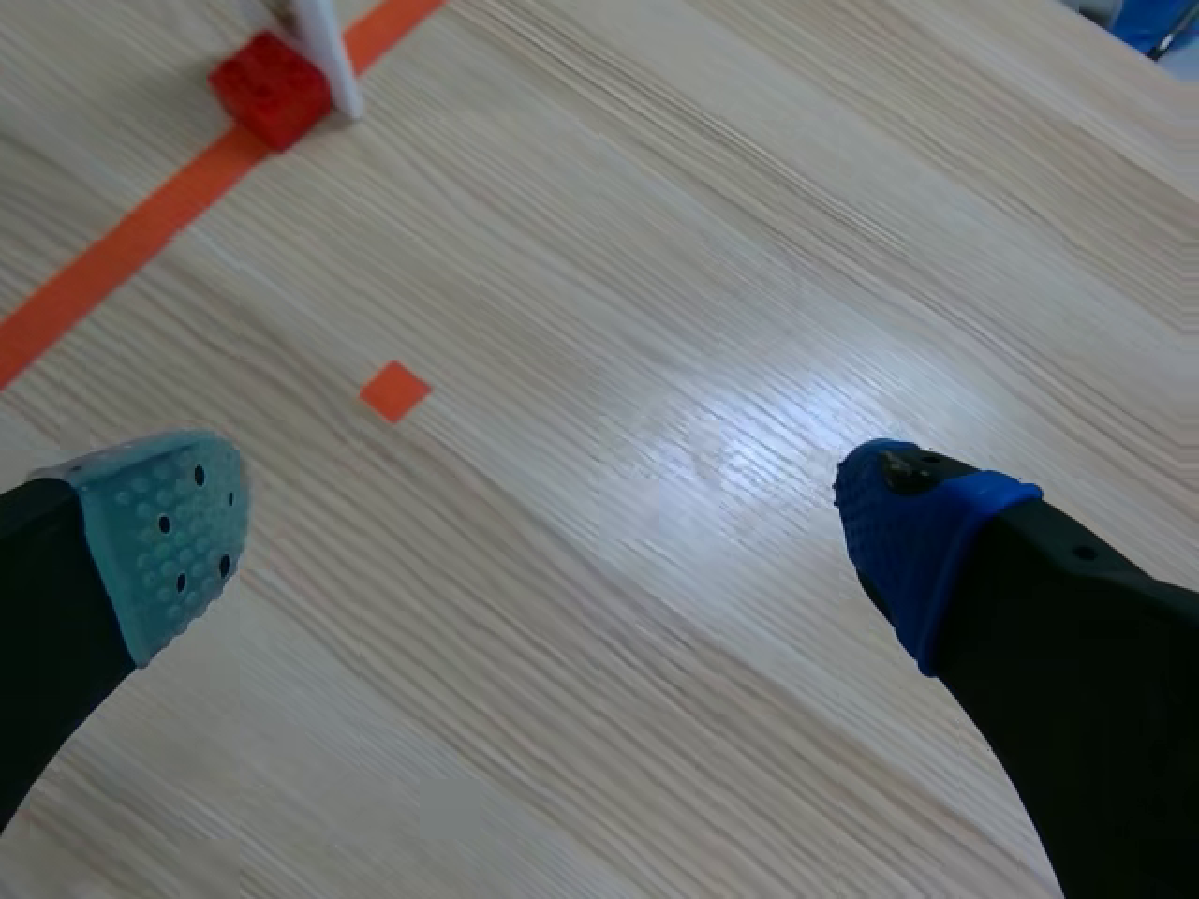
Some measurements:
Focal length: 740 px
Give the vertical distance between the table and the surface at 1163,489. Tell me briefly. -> Its height is 0.0 cm.
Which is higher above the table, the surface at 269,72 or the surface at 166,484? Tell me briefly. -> It's the surface at 166,484.
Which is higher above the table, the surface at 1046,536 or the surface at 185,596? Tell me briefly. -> The surface at 1046,536 is higher.
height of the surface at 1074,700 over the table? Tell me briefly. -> Its height is 20.2 cm.
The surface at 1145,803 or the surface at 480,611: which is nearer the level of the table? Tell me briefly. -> The surface at 480,611 is lower.
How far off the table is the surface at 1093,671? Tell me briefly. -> Its height is 20.6 cm.
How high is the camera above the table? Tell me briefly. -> The camera is at 27.1 cm.
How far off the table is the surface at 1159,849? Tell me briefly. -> Its height is 20.9 cm.
